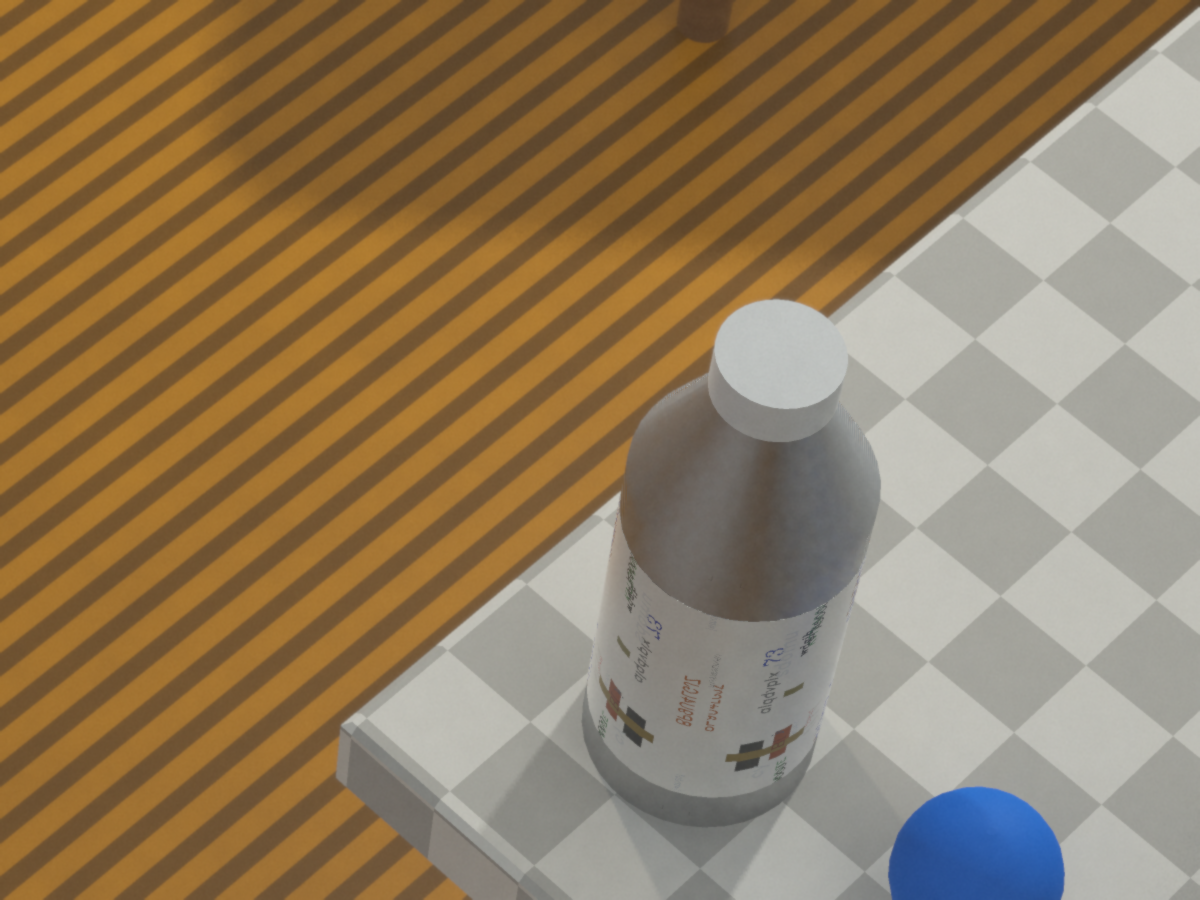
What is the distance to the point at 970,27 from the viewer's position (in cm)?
234.7

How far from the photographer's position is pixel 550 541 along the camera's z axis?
2.136 meters

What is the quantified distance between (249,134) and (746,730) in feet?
4.063

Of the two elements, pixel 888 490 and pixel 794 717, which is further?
pixel 888 490

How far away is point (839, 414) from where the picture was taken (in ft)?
3.299

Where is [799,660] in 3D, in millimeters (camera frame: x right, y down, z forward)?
(47, 50, 1042)

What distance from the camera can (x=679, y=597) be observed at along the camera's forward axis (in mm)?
1021

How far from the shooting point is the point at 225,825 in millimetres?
2030

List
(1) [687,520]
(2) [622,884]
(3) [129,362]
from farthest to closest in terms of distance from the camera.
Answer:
(3) [129,362] → (2) [622,884] → (1) [687,520]

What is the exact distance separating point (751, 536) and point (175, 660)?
3.621 feet

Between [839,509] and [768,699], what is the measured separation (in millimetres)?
65

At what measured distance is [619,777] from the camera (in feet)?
3.596

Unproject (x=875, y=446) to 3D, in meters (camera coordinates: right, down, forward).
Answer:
(0.073, -0.001, 1.170)

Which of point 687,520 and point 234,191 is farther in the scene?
point 234,191

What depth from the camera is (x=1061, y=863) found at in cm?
106.8

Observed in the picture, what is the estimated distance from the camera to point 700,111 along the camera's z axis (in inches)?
90.41

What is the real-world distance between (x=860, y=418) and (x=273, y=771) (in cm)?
91.5

